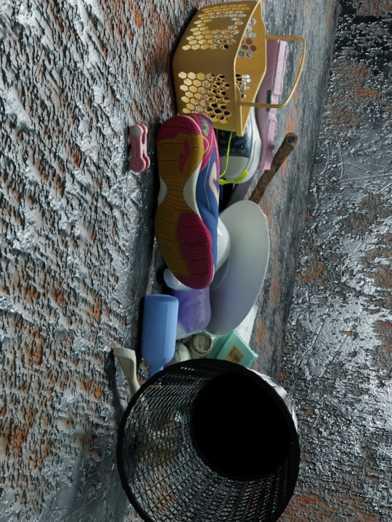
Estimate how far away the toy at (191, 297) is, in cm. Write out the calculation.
Opposite edges: (219, 219), (185, 338)
Real span across the view ~ 19.1 cm
Span in pixels = sqrt((219 - 185)**2 + (338 - 219)**2) = 124 px
Focal length ~ 670 px
Depth = focal length * real span / span in pixels = 670 * 19.1 / 124 = 103.2 cm
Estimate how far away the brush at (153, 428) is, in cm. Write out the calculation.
Opposite edges: (133, 350), (156, 466)
Real span across the view ~ 16.1 cm
Span in pixels = sqrt((156 - 133)**2 + (466 - 350)**2) = 118 px
Depth = focal length * real span / span in pixels = 670 * 16.1 / 118 = 91.4 cm
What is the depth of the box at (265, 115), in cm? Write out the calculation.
Opposite edges: (278, 39), (258, 170)
Real span across the view ~ 24.5 cm
Span in pixels = sqrt((278 - 258)**2 + (170 - 39)**2) = 133 px
Depth = focal length * real span / span in pixels = 670 * 24.5 / 133 = 123.4 cm
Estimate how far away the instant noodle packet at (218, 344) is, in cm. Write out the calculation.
Opposite edges: (172, 360), (256, 360)
Real span across the view ~ 16.1 cm
Span in pixels = 256 - 172 = 84 px
Depth = focal length * real span / span in pixels = 670 * 16.1 / 84 = 128.4 cm
